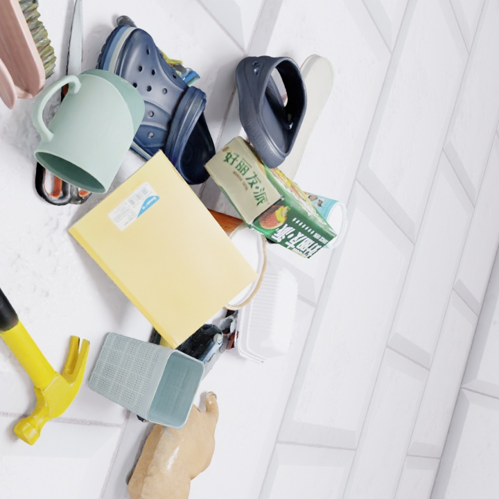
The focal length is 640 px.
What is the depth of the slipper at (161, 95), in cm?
77.4
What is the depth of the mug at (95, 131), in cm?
64.9
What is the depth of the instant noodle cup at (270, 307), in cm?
105.6
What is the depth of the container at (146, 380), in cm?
81.1
